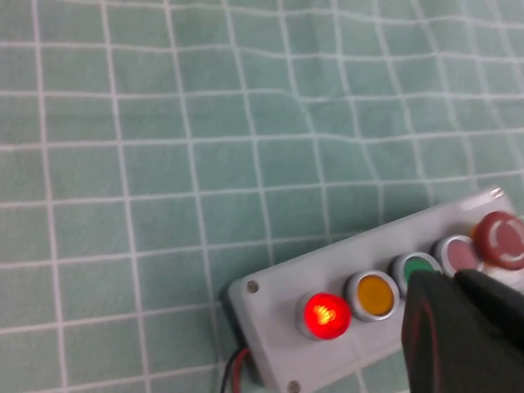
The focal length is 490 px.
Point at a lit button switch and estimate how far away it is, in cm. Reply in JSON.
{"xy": [327, 316], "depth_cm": 25.9}
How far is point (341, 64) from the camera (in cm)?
41.4
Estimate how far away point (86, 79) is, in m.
0.351
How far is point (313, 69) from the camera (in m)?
0.405
